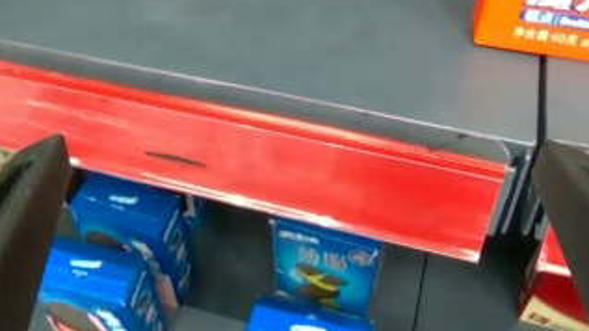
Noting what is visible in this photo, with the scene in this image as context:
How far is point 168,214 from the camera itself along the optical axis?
1.756ft

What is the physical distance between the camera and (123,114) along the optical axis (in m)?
0.247

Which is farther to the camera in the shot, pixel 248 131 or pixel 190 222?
pixel 190 222

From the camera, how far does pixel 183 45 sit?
0.845 ft

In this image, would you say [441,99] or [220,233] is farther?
[220,233]

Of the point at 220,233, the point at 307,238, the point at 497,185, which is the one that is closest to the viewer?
the point at 497,185

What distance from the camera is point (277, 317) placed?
478 mm

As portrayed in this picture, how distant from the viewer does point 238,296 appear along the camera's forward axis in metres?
0.622

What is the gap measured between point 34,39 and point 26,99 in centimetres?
2.6

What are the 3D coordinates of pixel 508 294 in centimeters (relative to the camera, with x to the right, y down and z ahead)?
(21.5, 13.1, 63.6)

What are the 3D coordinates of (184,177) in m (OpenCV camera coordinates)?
(-0.047, 0.005, 0.258)

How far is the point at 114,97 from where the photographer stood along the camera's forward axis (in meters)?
0.243

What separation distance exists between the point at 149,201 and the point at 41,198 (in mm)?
443

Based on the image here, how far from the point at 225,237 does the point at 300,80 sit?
44.4 centimetres

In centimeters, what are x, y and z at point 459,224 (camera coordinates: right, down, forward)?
(6.2, 2.2, 23.7)

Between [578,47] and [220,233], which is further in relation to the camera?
[220,233]

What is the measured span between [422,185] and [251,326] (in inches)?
11.09

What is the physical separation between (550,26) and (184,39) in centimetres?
14.5

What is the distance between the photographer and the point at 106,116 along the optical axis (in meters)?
0.250

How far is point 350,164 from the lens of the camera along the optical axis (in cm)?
23.5

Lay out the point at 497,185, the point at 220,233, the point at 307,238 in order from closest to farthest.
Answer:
the point at 497,185 < the point at 307,238 < the point at 220,233

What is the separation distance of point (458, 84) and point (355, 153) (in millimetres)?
50

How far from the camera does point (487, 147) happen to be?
0.736 feet
